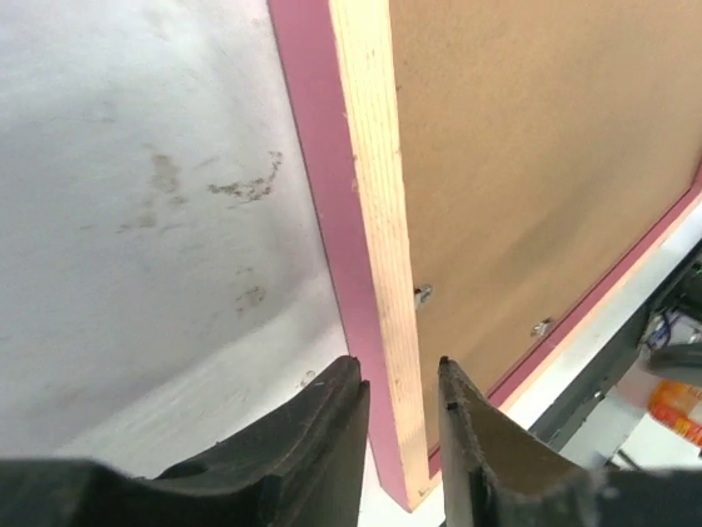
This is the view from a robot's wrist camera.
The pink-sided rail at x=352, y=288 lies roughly 3.0 cm from the fingertips.
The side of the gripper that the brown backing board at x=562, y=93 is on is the right.
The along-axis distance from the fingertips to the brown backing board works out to 11.0 cm.
